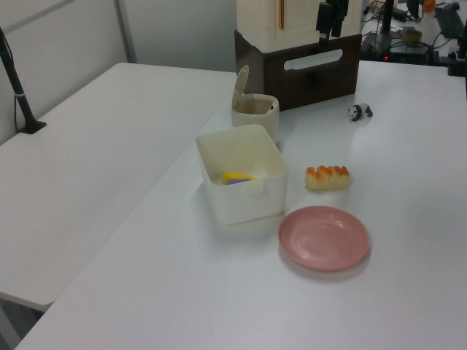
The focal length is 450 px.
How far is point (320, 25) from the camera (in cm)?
102.1
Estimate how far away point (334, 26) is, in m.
1.102
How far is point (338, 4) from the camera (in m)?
1.027
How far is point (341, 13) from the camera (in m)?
1.058
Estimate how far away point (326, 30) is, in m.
1.000
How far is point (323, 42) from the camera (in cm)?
103.2
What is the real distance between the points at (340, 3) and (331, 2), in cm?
4.9
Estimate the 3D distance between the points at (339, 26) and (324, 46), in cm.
10.1
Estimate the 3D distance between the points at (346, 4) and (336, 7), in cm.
7.9
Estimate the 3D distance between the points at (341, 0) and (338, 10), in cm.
4.1
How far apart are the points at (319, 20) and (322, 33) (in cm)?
3.4
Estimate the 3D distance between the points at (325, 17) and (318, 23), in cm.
1.9
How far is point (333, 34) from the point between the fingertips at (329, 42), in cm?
4.5
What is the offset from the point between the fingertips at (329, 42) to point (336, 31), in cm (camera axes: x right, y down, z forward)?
2.3, -3.4, 2.2
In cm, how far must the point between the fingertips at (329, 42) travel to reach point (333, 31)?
4.6
